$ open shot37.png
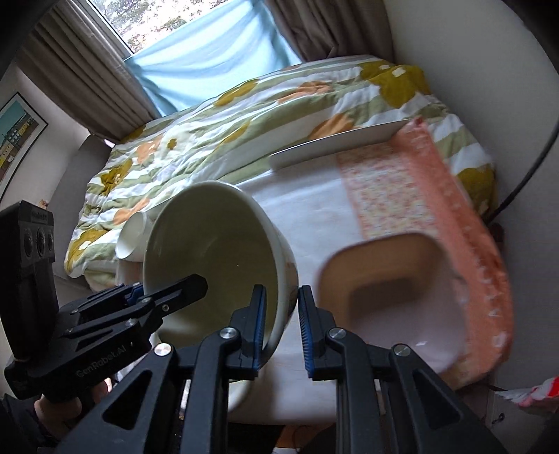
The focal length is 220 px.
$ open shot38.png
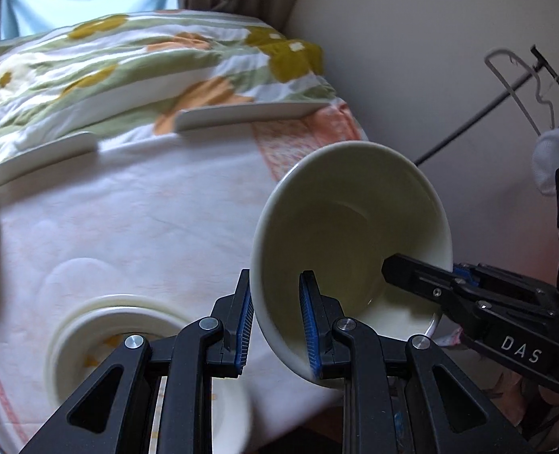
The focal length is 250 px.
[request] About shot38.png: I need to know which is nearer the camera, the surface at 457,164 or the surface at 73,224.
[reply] The surface at 73,224
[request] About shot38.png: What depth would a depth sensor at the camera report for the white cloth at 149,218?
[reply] About 9.6 inches
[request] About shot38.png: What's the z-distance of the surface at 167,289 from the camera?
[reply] About 8.8 inches
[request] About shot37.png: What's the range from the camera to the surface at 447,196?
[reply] About 8.9 inches
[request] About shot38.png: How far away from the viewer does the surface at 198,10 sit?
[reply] About 32.7 inches
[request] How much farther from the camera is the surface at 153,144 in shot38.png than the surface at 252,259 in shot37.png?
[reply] 4.7 inches
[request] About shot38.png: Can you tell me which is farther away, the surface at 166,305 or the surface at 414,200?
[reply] The surface at 166,305
